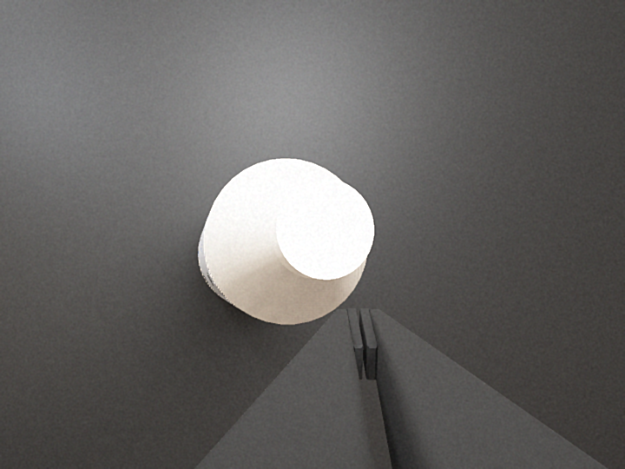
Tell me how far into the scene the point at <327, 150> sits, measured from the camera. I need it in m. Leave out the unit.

0.349

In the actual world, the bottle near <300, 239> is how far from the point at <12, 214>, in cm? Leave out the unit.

22.7

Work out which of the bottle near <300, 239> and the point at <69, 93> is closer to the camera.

bottle near <300, 239>

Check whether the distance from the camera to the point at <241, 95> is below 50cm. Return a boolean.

True

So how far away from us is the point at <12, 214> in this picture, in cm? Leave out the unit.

30.0

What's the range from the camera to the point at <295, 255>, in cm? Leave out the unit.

15.1

